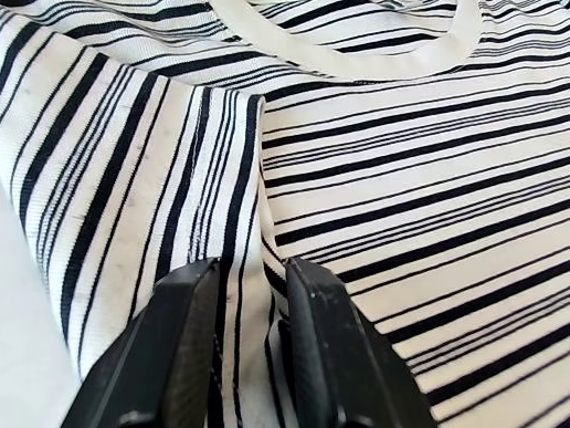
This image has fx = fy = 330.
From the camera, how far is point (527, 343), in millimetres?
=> 110mm
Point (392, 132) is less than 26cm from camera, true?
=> yes
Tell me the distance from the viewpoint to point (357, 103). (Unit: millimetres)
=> 156mm
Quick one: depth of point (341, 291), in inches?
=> 3.0in
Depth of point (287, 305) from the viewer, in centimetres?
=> 9.4cm
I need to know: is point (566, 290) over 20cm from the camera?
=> no
